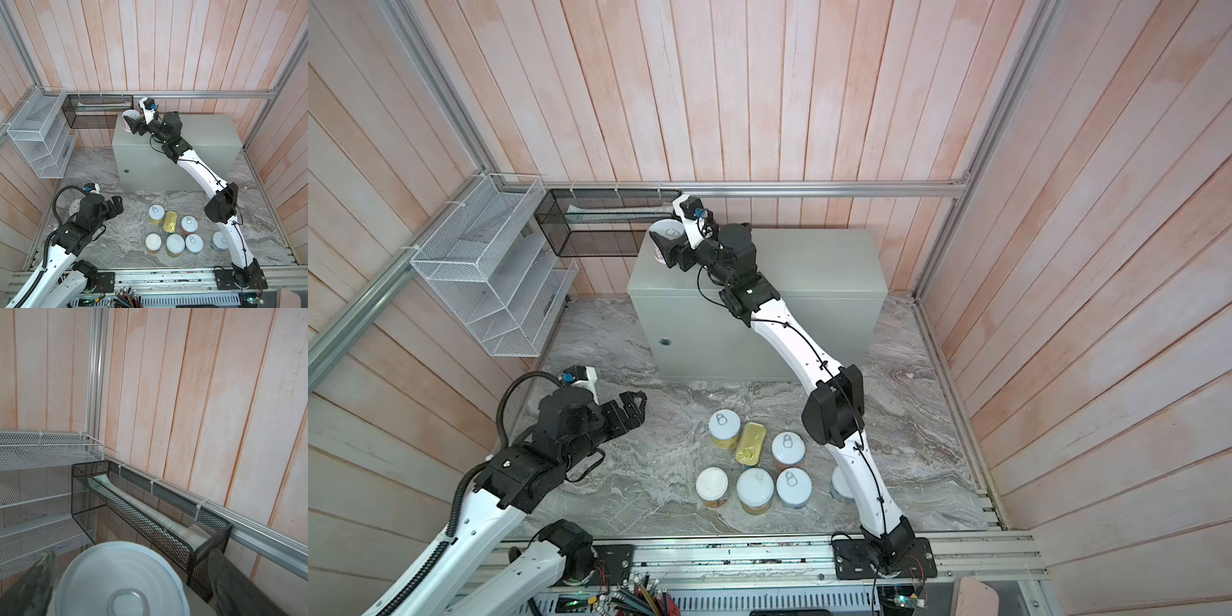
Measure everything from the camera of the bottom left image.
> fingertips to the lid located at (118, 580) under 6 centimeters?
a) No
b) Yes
b
